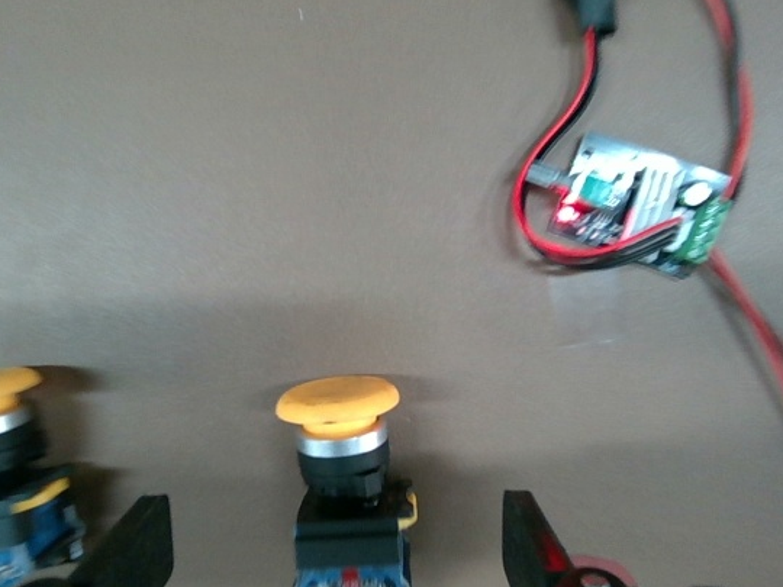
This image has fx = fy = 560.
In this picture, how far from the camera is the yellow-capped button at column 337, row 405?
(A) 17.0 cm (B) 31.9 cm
A
